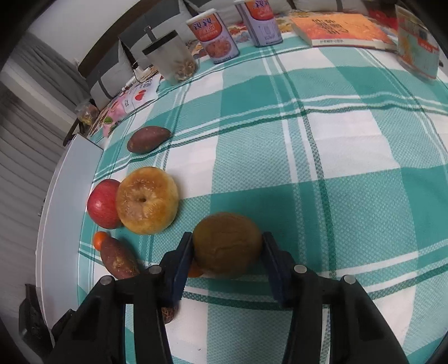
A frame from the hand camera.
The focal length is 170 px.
[request] Does the round olive-brown fruit at column 226, row 239 lie farther from the camera than the sweet potato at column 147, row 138, or closer to it?
[reply] closer
[request] In image coordinates, is the teal checked cloth at column 325, row 146 located right or left of the round olive-brown fruit at column 226, row 239?
[reply] right
[request] Which way does the round olive-brown fruit at column 226, row 239 have to go in the picture to reach the teal checked cloth at column 325, row 146? Up or down?
[reply] up
[request] Is the width of the round olive-brown fruit at column 226, row 239 small enough for fingers that open to 90 millimetres? Write 1 for yes and 0 for no.
[reply] 1
[request] Should the round olive-brown fruit at column 226, row 239 go down or up in the frame in order to reach the sweet potato?
[reply] up
